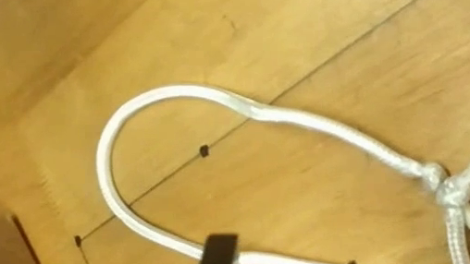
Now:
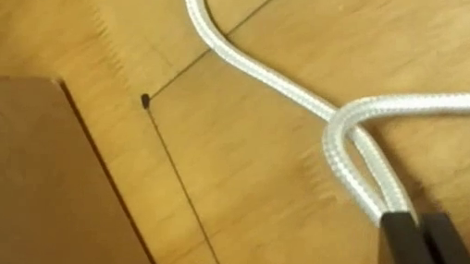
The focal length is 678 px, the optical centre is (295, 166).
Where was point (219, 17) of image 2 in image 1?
[124, 191]
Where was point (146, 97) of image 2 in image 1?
[78, 238]
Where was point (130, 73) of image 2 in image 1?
[66, 218]
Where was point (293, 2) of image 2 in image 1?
[177, 187]
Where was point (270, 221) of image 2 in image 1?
out of view
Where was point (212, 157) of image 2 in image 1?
out of view
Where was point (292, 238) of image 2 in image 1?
out of view
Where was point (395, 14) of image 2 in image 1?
[244, 207]
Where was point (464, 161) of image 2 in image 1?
out of view
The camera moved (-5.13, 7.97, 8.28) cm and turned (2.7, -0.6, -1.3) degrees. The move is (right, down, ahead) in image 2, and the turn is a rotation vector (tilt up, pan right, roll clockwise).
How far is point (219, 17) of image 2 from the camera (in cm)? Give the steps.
Same point in image 1: (124, 191)
Lens distortion: small
Corrected for the turn = (124, 191) rotated by (-2.7, 0.6, 1.3) degrees = (130, 219)
Shift in y = 219 - 17 = 202 px
Pixels from centre = 219 - 166 = 53 px
Depth = (focal length * move down - pixels from centre * move ahead) / shift = (678 * 7.97 - 53 * 8.28) / 202 = (5403.66 - 438.84) / 202 = 4964.82 / 202 = 24.6 cm
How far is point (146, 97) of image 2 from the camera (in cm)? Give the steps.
Same point in image 1: (78, 238)
Lens distortion: small
Corrected for the turn = (78, 238) rotated by (-2.7, 0.6, 1.3) degrees = (83, 265)
Shift in y = 265 - 97 = 168 px
Pixels from centre = 265 - 166 = 99 px
Depth = (focal length * move down - pixels from centre * move ahead) / shift = (678 * 7.97 - 99 * 8.28) / 168 = (5403.66 - 819.72) / 168 = 4583.94 / 168 = 27.3 cm
